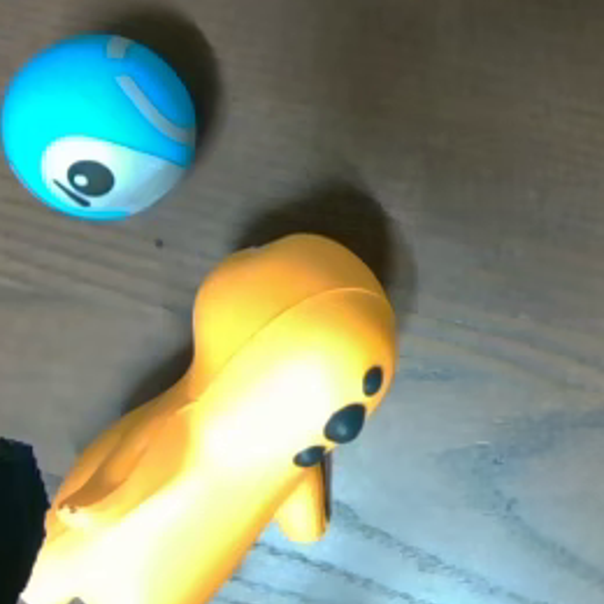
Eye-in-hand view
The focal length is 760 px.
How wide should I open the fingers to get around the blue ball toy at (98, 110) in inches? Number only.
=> 2.2
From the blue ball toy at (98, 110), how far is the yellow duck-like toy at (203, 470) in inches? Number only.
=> 4.2
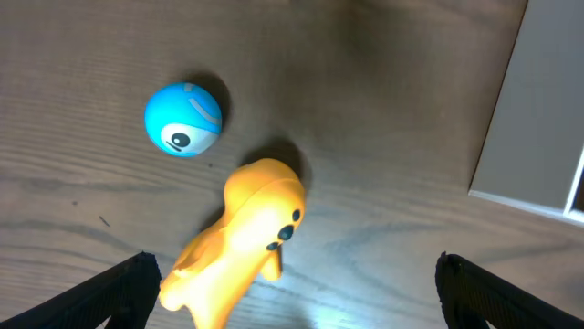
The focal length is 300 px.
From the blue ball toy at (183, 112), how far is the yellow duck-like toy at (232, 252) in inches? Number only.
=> 4.2
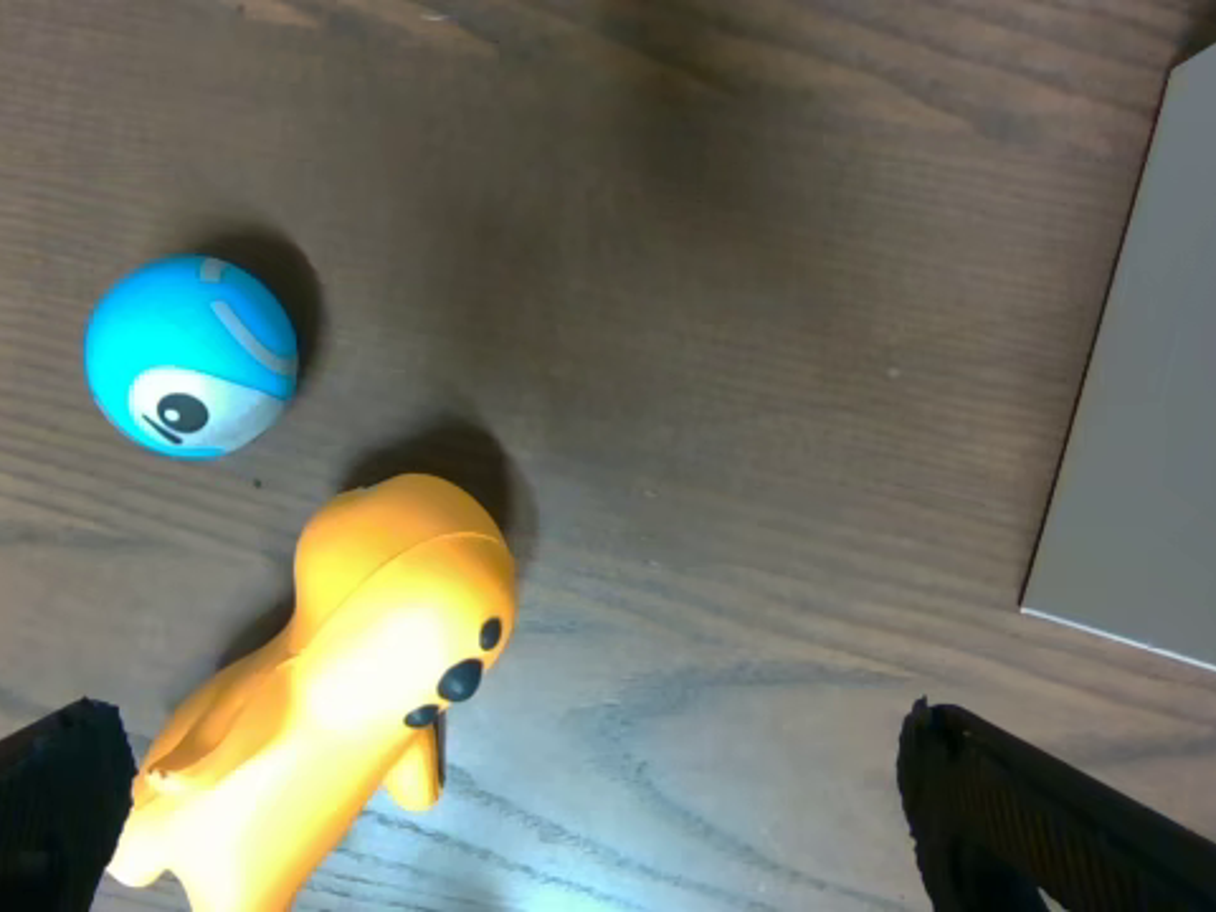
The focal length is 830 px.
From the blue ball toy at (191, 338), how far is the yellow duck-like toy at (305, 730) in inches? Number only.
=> 4.2
